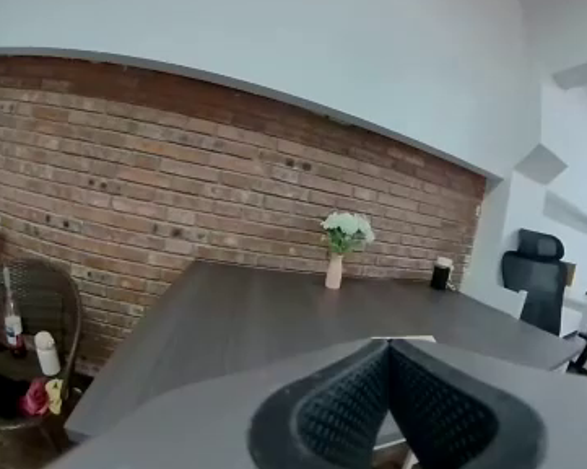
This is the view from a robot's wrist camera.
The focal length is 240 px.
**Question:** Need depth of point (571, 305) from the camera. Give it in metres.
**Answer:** ~0.931 m

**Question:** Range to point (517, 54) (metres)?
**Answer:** ~0.874 m

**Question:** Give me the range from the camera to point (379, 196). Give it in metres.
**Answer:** ~1.071 m

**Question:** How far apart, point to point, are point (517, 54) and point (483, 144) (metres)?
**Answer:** ~0.808 m

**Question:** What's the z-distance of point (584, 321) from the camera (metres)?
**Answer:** ~0.808 m

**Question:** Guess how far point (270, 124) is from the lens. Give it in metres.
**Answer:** ~0.975 m

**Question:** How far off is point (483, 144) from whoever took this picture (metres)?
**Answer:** ~0.942 m

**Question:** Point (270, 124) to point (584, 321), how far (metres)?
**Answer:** ~2.171 m

